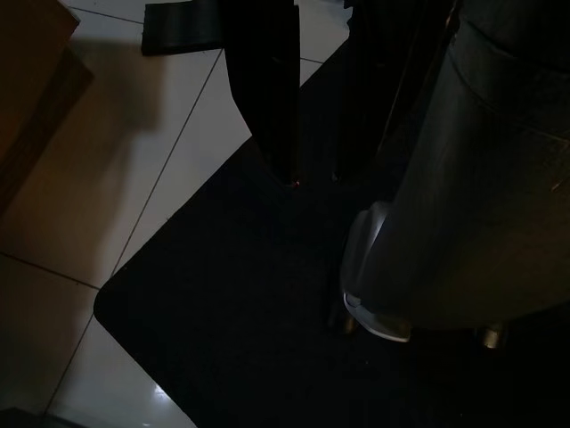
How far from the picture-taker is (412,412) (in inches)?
20.18

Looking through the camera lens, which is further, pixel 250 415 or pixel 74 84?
pixel 74 84

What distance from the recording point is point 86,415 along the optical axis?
1.731ft

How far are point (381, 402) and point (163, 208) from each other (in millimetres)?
487

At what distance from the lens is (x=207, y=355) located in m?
0.550

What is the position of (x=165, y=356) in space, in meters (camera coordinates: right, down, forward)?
(-0.190, 0.212, 0.553)

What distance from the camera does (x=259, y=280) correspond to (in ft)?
1.921

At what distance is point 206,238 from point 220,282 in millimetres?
82

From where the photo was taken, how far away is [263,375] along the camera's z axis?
537 mm

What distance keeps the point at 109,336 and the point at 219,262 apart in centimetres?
21.2

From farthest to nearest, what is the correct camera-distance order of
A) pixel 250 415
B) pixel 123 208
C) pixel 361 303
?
pixel 123 208
pixel 250 415
pixel 361 303

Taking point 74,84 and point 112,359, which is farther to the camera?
point 74,84

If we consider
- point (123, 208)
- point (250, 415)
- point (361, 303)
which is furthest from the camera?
point (123, 208)

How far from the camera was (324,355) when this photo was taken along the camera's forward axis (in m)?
0.542

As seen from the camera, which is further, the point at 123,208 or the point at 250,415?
the point at 123,208

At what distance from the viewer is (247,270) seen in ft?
1.943

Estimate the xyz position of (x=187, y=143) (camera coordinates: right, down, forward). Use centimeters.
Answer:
(-19.7, -15.5, 70.4)

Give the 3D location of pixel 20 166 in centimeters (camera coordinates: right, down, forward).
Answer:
(-52.2, -10.8, 68.9)

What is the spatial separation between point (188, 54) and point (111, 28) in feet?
0.680

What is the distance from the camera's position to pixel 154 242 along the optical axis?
0.622 meters

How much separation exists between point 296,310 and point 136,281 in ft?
0.901

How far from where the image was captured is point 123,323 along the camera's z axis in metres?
0.573

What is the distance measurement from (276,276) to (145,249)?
23.7 cm
